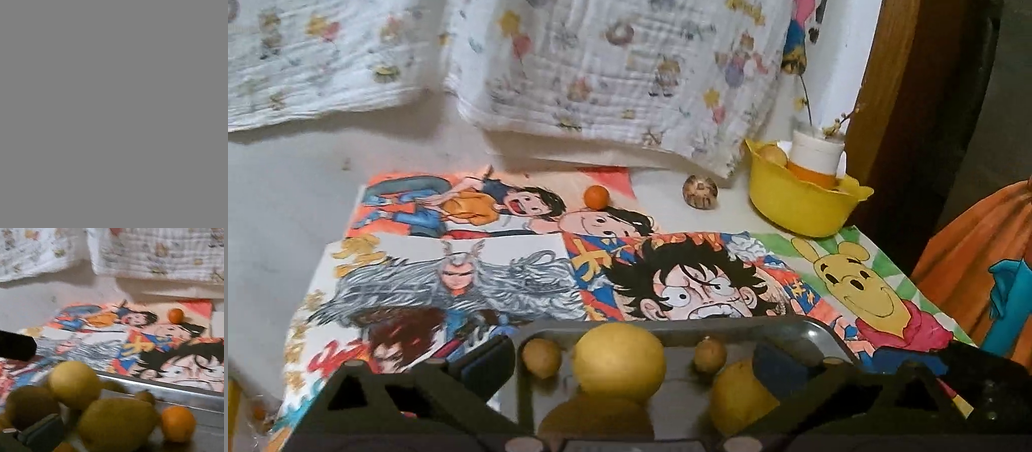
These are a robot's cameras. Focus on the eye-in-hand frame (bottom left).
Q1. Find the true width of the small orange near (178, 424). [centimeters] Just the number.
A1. 3.2

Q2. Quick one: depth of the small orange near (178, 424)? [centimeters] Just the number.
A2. 21.7

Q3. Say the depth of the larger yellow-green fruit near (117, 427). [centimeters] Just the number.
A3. 19.4

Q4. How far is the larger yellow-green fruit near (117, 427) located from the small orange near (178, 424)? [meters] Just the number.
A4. 0.057

